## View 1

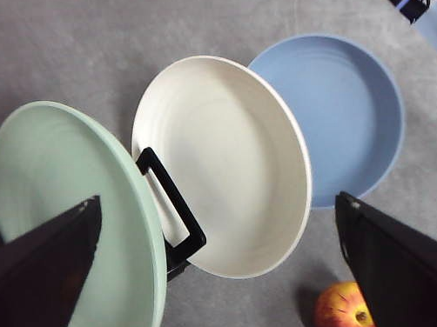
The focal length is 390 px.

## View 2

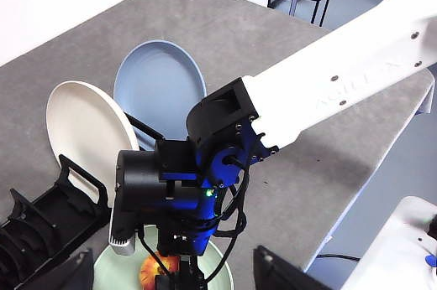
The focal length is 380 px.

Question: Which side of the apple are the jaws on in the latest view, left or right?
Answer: right

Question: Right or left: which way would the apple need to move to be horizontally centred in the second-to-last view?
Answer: left

